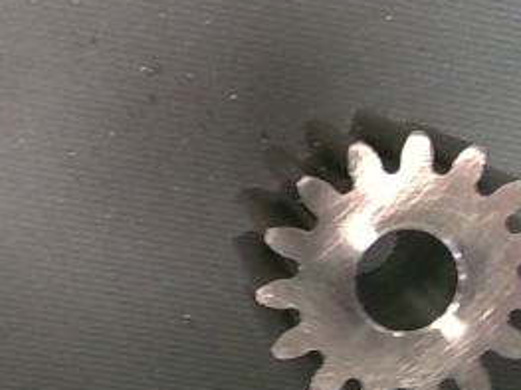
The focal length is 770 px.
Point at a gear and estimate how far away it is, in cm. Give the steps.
Position in the image: (416, 200)
Edges: (402, 155), (402, 387)
Apparent size = 387 - 155 = 232 px
True size ~ 3.3 cm
Depth = focal length * true size / apparent size = 770 * 3.3 / 232 = 11.0 cm
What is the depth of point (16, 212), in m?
0.127
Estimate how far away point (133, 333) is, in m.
0.131
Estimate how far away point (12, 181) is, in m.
0.126
